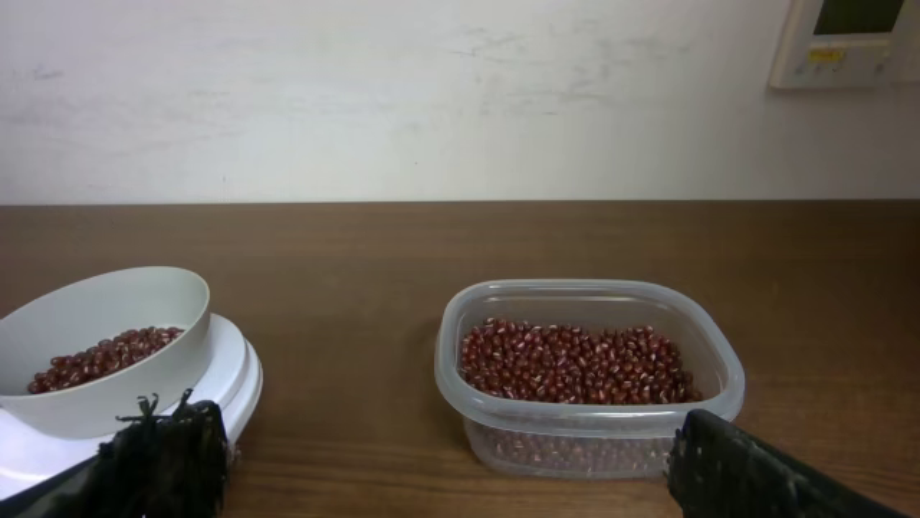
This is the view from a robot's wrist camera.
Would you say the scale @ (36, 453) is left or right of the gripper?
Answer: Left
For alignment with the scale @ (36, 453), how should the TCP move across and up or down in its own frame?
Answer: Left: 8.9 inches / down: 5.1 inches
